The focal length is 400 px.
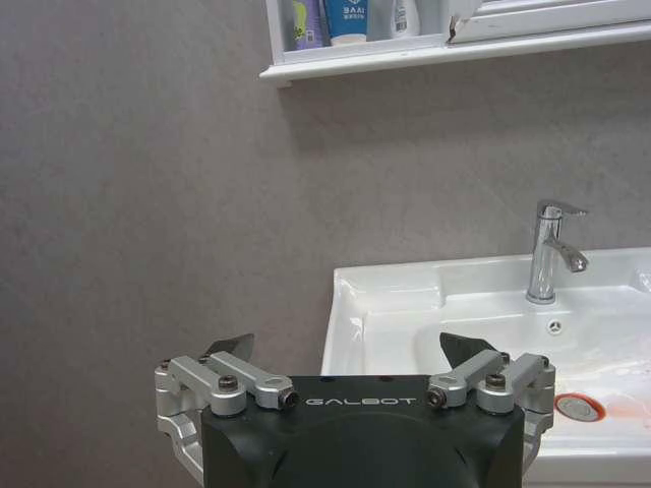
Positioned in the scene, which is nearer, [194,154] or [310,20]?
[310,20]

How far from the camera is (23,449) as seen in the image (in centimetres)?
108.5

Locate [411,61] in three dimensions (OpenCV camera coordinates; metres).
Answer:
(0.130, -0.291, 0.617)

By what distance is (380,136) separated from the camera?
0.767 meters

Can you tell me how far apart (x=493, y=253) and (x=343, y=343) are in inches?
15.18

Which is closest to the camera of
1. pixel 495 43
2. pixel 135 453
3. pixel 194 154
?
pixel 495 43

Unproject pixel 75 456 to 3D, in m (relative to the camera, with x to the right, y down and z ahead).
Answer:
(-0.684, 0.565, 1.080)

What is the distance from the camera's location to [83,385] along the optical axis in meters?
1.003

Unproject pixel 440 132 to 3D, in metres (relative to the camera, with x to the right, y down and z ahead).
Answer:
(0.215, -0.221, 0.756)

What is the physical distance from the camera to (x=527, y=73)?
2.343ft

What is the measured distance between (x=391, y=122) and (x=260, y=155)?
261mm

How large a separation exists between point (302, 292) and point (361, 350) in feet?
0.745

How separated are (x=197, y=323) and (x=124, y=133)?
0.438 meters

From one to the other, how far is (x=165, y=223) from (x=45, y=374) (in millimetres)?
542

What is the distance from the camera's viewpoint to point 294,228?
835mm

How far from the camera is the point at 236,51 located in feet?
2.437

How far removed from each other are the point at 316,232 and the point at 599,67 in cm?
59.4

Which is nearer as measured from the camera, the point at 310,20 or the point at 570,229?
the point at 310,20

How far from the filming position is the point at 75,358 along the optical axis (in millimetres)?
980

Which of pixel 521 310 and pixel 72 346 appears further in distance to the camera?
pixel 72 346

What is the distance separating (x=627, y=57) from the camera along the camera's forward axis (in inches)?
27.36

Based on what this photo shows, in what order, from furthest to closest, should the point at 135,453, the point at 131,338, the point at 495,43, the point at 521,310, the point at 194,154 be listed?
1. the point at 135,453
2. the point at 131,338
3. the point at 194,154
4. the point at 521,310
5. the point at 495,43

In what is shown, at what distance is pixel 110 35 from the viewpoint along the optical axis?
0.752 m
